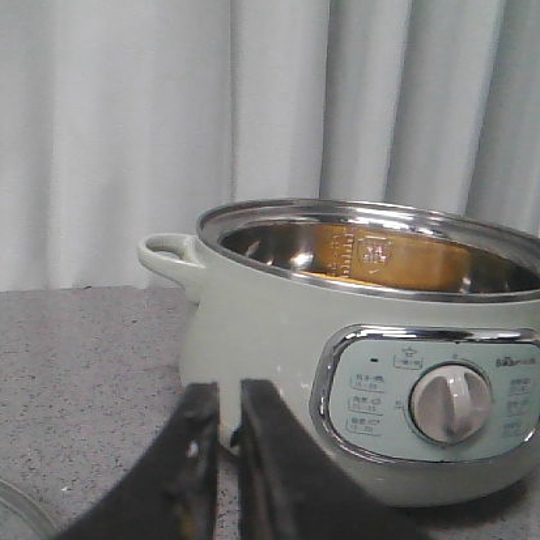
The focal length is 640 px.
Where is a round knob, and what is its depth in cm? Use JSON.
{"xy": [450, 398], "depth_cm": 31.4}
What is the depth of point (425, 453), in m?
0.329
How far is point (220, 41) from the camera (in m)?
0.652
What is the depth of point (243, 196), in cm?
71.7
